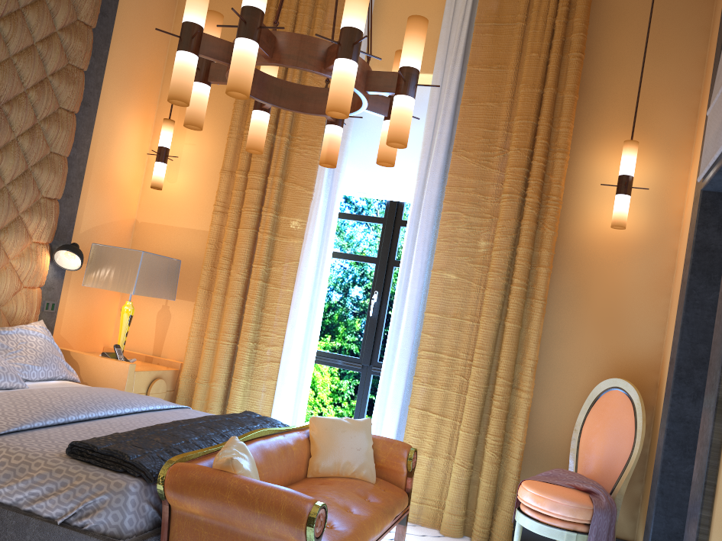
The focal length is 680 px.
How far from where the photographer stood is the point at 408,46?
9.03 feet

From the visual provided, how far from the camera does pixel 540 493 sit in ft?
11.8

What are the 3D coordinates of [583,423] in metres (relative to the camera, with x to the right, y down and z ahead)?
(1.35, 0.92, 4.09)

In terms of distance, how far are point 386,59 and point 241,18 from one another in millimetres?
2611

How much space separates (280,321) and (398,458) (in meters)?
1.50

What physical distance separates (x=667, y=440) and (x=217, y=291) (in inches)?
118

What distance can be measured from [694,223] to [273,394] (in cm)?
283

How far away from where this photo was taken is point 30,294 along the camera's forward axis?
430 cm

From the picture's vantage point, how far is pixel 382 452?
143 inches

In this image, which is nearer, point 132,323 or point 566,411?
point 566,411

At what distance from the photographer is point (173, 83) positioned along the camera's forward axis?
266 cm

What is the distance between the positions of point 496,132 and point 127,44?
2.75 metres

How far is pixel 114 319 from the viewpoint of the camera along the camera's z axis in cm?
526

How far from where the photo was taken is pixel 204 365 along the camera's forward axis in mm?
4761

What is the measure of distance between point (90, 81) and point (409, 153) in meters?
2.26

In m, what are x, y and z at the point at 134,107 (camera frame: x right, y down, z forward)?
(-1.72, -1.24, 5.14)

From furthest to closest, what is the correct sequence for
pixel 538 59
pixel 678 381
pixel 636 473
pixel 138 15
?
pixel 138 15, pixel 538 59, pixel 636 473, pixel 678 381

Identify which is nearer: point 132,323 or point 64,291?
point 64,291

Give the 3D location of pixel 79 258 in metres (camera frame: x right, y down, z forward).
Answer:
(-1.89, -0.08, 4.54)

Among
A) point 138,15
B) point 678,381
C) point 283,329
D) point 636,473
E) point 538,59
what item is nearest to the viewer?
point 678,381

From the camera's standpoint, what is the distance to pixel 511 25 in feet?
14.7

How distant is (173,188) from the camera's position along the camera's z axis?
5273 millimetres

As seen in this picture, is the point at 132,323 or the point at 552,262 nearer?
the point at 552,262
